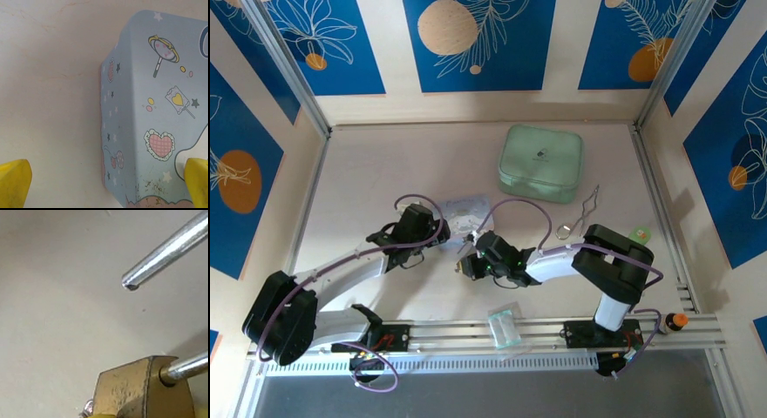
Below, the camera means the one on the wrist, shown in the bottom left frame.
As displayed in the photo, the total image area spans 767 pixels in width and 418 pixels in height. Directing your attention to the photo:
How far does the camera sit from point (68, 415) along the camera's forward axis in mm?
128

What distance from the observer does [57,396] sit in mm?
132

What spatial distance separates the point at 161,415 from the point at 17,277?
0.274 ft

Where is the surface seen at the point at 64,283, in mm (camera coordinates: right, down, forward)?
(-12, -10, 136)

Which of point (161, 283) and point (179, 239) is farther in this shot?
point (161, 283)

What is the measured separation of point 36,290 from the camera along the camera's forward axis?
143mm

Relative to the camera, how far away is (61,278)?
0.14 metres

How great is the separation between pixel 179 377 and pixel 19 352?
2.82 inches

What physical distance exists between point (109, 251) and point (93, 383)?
3.9 cm

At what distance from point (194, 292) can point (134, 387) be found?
0.03 metres

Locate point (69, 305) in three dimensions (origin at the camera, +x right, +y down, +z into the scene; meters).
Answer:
(-0.011, -0.003, 0.133)

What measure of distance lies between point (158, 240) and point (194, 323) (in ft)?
0.09

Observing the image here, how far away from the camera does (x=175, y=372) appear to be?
8.7cm

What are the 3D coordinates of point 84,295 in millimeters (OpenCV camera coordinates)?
(-6, -6, 130)

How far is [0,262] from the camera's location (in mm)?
157

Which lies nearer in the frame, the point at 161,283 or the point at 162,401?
the point at 162,401

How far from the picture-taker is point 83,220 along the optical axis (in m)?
0.13

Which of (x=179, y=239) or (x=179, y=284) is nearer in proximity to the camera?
(x=179, y=239)

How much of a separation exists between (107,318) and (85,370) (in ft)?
0.06

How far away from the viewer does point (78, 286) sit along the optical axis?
132mm

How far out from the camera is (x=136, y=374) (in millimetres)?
92
